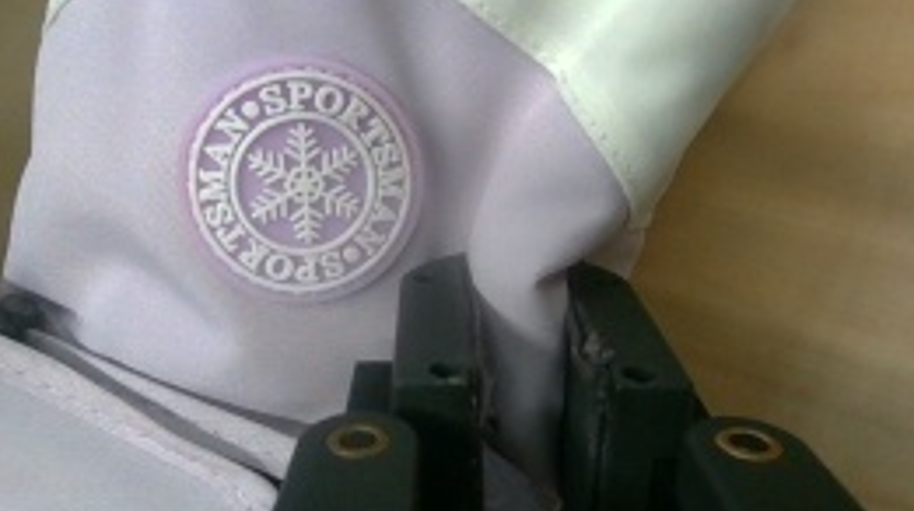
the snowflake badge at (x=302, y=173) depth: 91 mm
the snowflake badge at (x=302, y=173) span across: 27 mm
